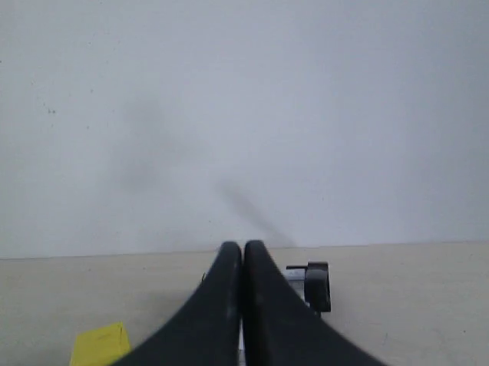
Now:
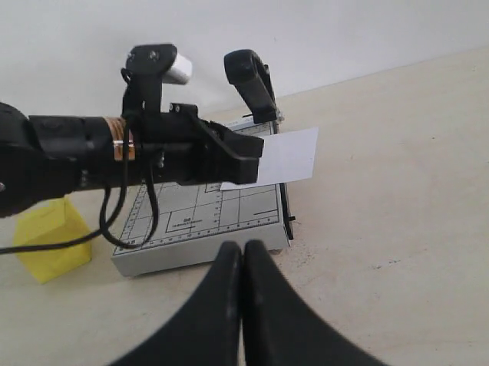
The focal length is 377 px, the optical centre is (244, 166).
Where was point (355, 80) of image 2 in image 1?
[391, 246]
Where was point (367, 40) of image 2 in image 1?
[405, 214]
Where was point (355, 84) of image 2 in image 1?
[391, 250]
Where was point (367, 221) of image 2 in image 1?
out of view
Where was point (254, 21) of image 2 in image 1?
[307, 182]
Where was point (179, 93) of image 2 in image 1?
[229, 227]
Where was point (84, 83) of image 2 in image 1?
[151, 204]
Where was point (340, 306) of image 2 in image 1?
out of view
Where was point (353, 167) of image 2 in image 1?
[387, 346]
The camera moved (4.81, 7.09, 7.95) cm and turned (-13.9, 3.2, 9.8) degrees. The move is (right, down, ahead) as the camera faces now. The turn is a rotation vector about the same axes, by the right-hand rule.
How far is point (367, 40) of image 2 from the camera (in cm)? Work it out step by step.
Match in image 1: (405, 214)
Lens distortion: small
With the camera's turn undone = (405, 214) rotated by (13.9, -3.2, -9.8) degrees = (380, 96)
Shift in y = 96 - 40 = 56 px
Pixels from centre = 96 - 166 = -70 px
Depth = (focal length * move down - pixels from centre * move ahead) / shift = (377 * 7.09 - (-70) * 7.95) / 56 = (2672.93 - (-556.5)) / 56 = 3229.43 / 56 = 57.7 cm
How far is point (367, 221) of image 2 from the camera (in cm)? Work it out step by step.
Match in image 1: out of view, so can't triangulate
Depth ≈ 37.0 cm
